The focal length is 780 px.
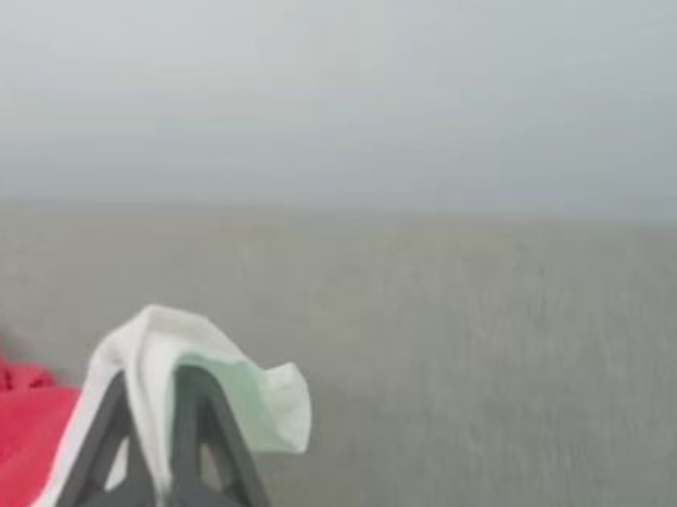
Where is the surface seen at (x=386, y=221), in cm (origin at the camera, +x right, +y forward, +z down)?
(2.1, 39.6, -1.5)

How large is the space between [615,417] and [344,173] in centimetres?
28.9

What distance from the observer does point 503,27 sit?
46.7 cm

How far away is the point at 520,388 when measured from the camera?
32.2 cm

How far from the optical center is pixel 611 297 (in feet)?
1.18

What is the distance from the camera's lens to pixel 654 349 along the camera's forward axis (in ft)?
1.11

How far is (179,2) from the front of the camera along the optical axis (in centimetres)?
46.3

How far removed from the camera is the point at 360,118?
0.52 m

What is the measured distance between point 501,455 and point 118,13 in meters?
0.34

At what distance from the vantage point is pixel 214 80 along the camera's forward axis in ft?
1.66

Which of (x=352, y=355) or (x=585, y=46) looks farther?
(x=585, y=46)

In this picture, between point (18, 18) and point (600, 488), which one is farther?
point (18, 18)

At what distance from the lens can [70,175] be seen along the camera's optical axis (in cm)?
57.9

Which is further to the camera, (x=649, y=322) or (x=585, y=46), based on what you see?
(x=585, y=46)

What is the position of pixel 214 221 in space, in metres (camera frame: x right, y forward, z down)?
(-0.063, 0.397, -0.016)

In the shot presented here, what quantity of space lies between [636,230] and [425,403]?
0.460 feet

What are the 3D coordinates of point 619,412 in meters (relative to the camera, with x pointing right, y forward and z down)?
(0.099, 0.316, 0.058)

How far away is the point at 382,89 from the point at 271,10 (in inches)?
3.44

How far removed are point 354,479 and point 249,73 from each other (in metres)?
0.29

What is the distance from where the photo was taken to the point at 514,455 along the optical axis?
30.1 centimetres
